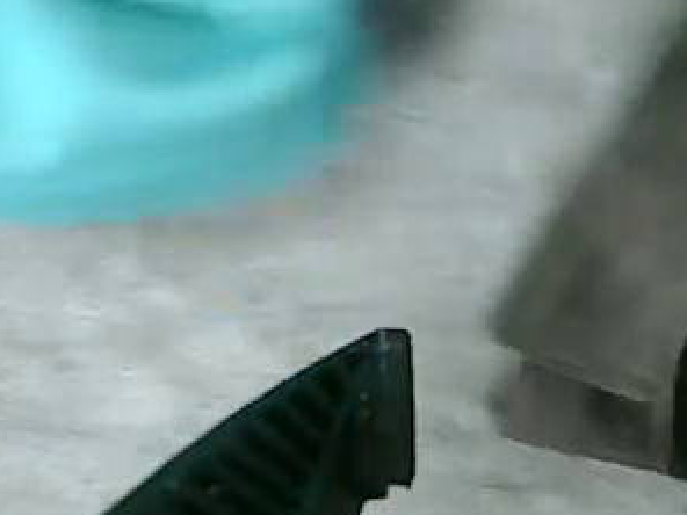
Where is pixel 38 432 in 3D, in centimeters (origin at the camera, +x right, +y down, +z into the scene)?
(-5.8, 3.3, 21.4)

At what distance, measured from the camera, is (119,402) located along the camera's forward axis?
20.8 cm

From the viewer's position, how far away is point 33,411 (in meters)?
0.21

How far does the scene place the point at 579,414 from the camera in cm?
19.9

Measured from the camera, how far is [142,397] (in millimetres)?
207

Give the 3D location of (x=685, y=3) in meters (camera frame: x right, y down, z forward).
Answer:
(0.054, -0.040, 0.161)

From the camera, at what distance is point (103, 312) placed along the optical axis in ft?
0.65

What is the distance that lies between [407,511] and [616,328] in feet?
0.19

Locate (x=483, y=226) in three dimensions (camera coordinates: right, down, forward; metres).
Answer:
(0.024, -0.005, 0.183)

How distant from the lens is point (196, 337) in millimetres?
200

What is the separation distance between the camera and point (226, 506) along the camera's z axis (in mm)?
100

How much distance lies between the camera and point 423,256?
0.614 feet

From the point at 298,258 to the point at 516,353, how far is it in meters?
0.04

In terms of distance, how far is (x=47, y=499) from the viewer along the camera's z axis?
22.2 centimetres

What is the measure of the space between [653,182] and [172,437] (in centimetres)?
10.3

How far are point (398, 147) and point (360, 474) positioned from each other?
2.86 inches

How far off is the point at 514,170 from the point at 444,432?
56 mm
